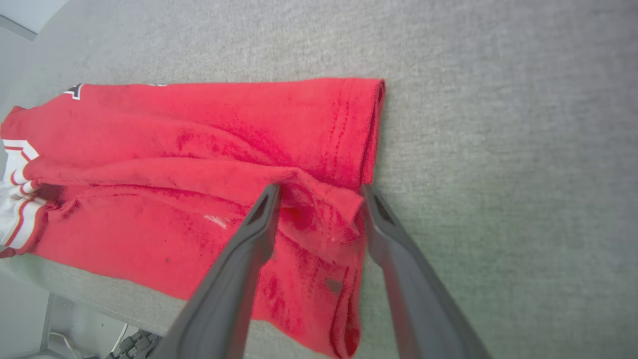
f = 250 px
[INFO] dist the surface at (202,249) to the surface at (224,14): 159 mm
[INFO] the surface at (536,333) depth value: 87 mm
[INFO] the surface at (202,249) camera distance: 145 mm
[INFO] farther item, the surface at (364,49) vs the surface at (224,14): the surface at (224,14)
